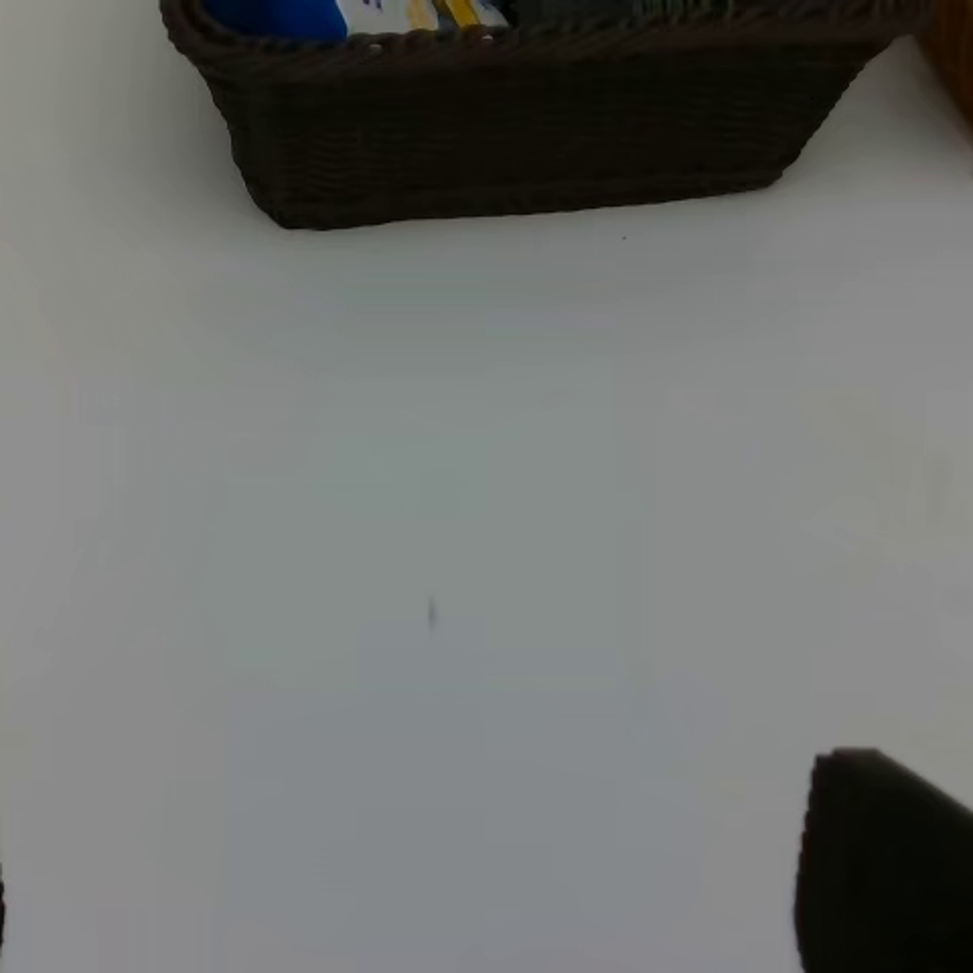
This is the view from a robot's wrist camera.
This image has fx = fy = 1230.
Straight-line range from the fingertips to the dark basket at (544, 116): 39.8 centimetres.
